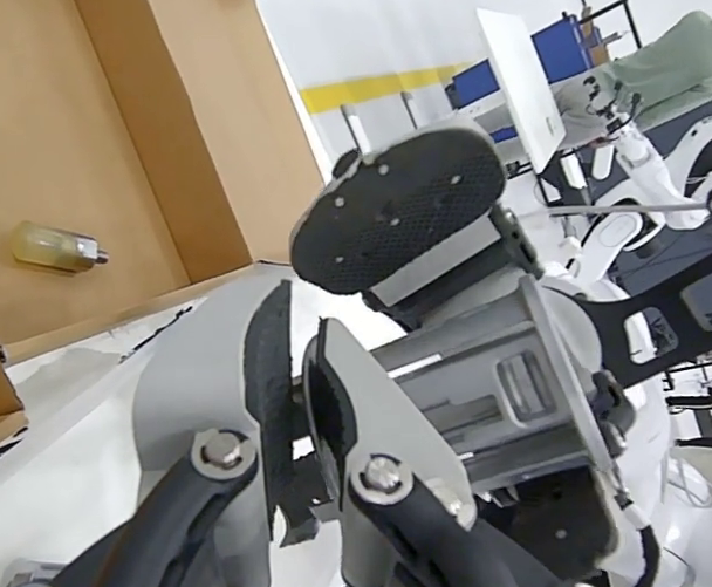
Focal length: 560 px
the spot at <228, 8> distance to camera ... 0.61 m
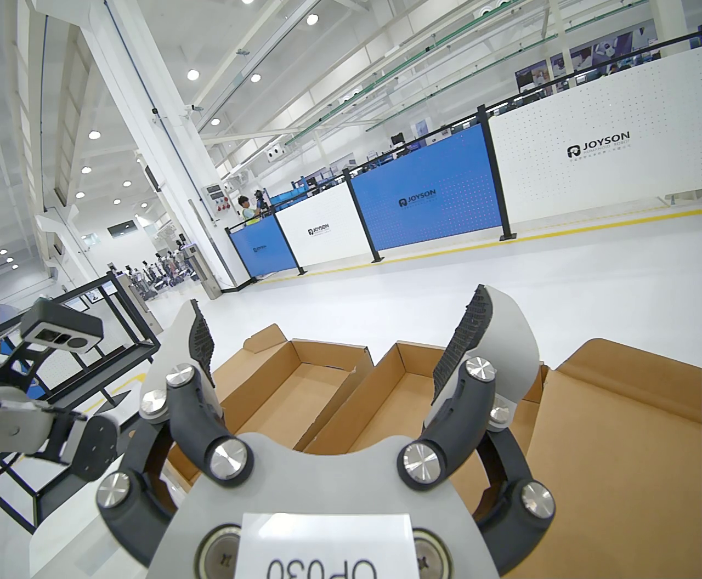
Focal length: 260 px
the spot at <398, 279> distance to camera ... 2.51 m
